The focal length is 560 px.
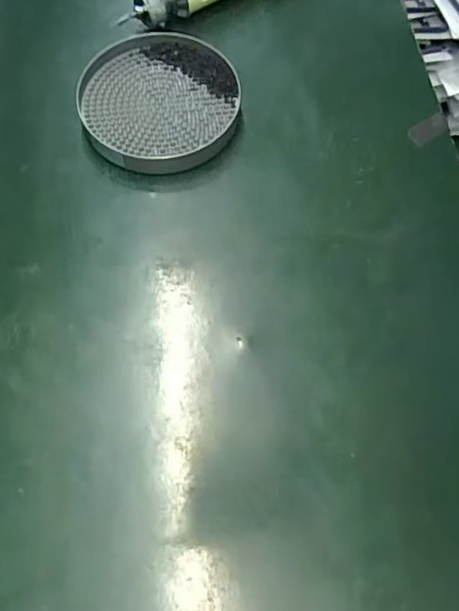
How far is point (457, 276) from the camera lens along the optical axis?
365mm

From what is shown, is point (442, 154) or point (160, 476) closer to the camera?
point (160, 476)

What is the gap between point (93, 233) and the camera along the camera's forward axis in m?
0.367

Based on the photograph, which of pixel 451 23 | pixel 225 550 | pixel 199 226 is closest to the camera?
pixel 225 550

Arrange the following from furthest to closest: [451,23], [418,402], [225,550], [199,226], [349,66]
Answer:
[451,23] → [349,66] → [199,226] → [418,402] → [225,550]

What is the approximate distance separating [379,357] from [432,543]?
10.3 cm

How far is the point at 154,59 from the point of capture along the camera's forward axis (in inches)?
15.99

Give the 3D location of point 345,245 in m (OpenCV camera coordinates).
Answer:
(0.076, -0.040, 0.367)

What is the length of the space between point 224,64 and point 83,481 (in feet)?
0.972

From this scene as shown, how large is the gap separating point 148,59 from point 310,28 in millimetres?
135

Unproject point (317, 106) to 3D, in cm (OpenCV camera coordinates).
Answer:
(6.5, -14.6, 40.5)

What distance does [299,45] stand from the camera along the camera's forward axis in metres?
0.431

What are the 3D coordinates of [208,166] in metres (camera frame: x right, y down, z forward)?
(-0.015, -0.096, 0.382)

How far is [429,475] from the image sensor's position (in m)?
0.314

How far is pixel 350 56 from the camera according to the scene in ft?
1.425

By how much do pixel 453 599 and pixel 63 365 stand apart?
0.241 m

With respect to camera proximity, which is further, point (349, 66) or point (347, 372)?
point (349, 66)

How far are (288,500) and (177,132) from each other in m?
0.249

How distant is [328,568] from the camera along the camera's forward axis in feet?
0.970

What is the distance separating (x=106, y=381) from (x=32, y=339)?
0.052 m

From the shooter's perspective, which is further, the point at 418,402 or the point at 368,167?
the point at 368,167

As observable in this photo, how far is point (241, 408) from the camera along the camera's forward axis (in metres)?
0.325

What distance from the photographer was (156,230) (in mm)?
366
